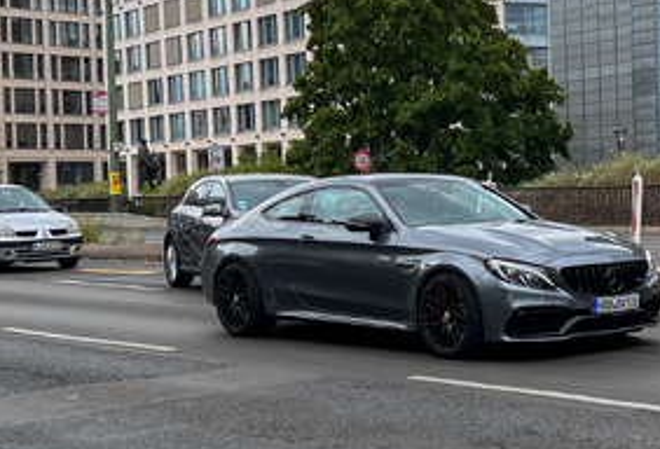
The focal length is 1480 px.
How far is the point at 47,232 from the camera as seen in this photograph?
25.6m

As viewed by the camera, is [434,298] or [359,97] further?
[359,97]

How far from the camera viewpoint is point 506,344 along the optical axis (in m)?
11.8

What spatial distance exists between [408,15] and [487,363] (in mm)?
41381

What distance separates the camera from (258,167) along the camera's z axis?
60190 mm

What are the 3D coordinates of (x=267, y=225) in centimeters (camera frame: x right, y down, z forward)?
(-53, 1, 1296)

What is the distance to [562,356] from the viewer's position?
1099 centimetres

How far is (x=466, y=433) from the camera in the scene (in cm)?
782

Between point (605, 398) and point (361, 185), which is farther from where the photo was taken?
point (361, 185)

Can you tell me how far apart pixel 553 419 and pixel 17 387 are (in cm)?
413

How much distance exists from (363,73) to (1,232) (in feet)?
90.4

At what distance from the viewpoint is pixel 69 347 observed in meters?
12.9

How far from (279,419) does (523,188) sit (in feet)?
118

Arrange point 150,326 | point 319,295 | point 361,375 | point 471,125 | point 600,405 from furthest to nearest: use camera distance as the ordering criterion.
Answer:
point 471,125 > point 150,326 > point 319,295 > point 361,375 > point 600,405

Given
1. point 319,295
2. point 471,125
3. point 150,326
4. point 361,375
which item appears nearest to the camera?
point 361,375

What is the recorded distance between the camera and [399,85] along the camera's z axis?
51602mm

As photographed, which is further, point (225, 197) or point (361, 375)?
point (225, 197)

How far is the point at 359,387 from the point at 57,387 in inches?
84.5

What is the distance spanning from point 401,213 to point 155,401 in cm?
304

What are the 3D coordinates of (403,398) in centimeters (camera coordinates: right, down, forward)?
(46, 108, 916)

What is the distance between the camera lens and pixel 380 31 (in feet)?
167

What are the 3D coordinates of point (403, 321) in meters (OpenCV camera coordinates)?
(0.57, 0.75, 11.43)

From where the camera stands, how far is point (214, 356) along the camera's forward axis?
1179 cm
